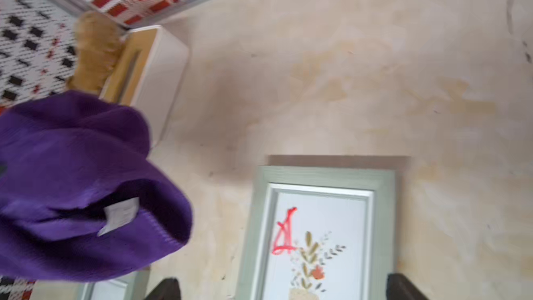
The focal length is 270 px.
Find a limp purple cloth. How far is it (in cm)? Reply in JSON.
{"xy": [69, 142], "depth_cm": 17.9}
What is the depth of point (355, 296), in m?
0.225
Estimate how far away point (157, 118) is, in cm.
43.9
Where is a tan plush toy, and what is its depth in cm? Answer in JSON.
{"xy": [99, 33], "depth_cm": 44.7}
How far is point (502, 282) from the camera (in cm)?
18.3
